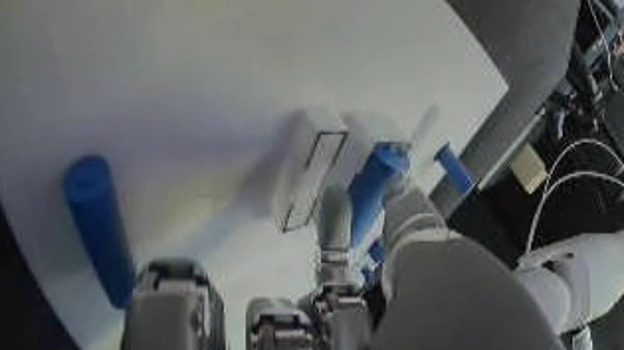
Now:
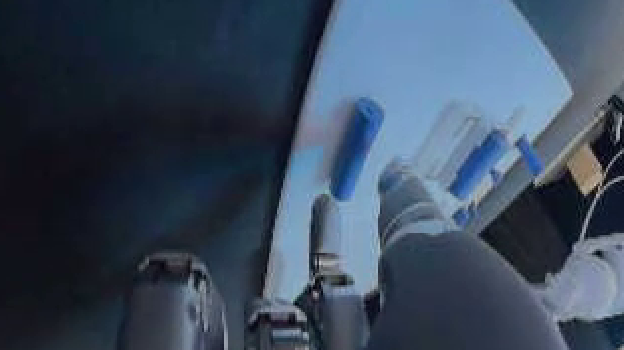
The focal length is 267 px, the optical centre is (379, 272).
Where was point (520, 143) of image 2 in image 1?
[442, 152]
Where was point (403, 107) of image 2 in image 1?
[194, 142]
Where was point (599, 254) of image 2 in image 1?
[549, 265]
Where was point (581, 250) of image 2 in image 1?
[528, 263]
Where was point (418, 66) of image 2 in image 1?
[191, 68]
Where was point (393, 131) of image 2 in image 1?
[197, 180]
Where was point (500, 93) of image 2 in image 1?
[393, 89]
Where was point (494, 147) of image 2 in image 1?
[382, 169]
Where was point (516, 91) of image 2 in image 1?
[421, 85]
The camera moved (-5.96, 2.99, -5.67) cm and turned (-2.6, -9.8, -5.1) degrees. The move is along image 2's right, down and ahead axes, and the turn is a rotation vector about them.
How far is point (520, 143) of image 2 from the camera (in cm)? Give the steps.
Match in image 1: (442, 152)
Lens distortion: too large to triangulate
Depth by eye ≈ 27.4 cm
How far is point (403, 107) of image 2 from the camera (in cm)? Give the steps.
Match in image 1: (194, 142)
Lens distortion: too large to triangulate
Depth by eye ≈ 13.9 cm
